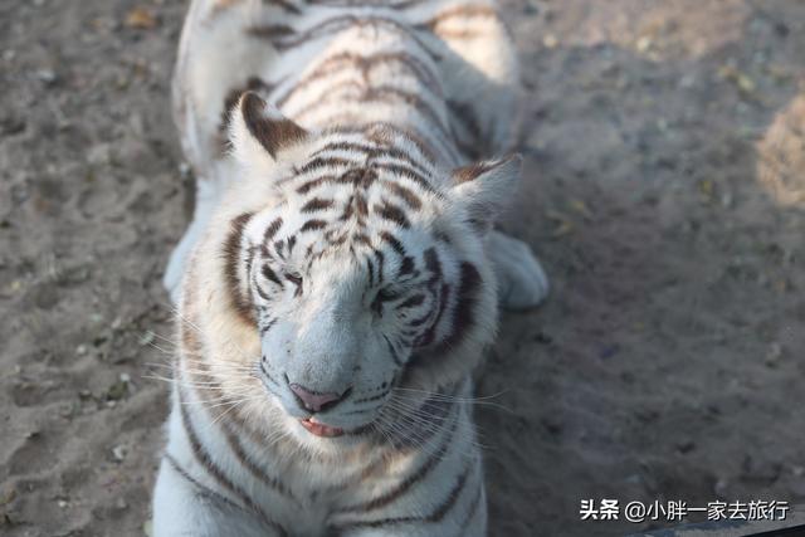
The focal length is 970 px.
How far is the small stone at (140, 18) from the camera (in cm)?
360.0
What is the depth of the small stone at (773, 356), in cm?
283.6
